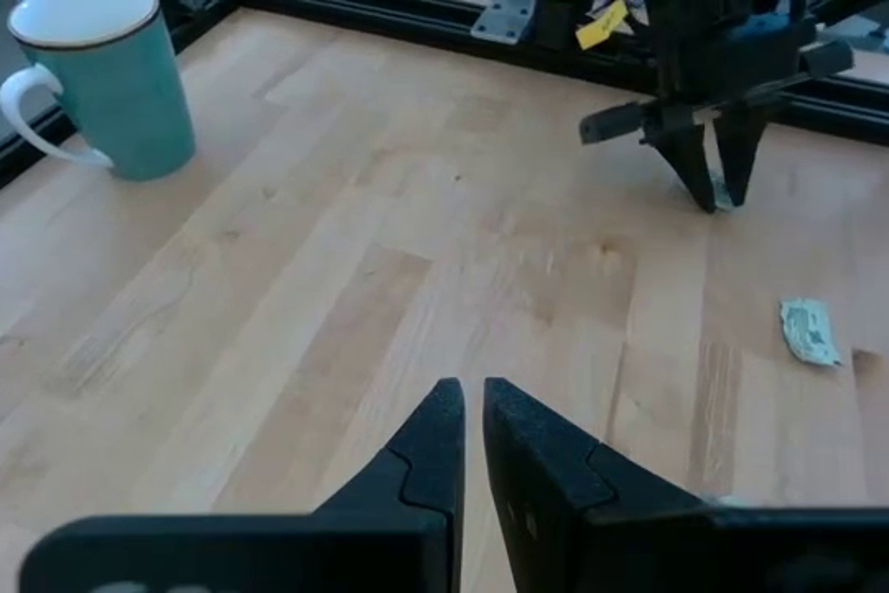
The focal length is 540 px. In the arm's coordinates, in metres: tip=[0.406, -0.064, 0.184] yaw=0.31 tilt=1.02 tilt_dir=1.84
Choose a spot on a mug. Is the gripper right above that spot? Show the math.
Mug: at (94, 42)
Where the gripper would land: (416, 580)
Gap right in the picture: about -0.211 m
Gap up in the picture: about 0.282 m
Picture right, in the arm's axes = (cos(yaw), sin(yaw)) = (cos(0.31), sin(0.31)) = (0.952, 0.305)
Picture up, in the arm's axes = (-sin(yaw), cos(yaw)) = (-0.305, 0.952)
Move = gap right * picture right + gap up * picture up = -0.211 * (0.952, 0.305) + 0.282 * (-0.305, 0.952) = (-0.287, 0.204) m
New position = tip + move = (0.406, -0.064) + (-0.287, 0.204) = (0.119, 0.140) m
Length of the move = sqrt((-0.287)^2 + 0.204^2) = 0.352 m
Lined up (within 0.02 m)? 0.352 >= 0.02, so no
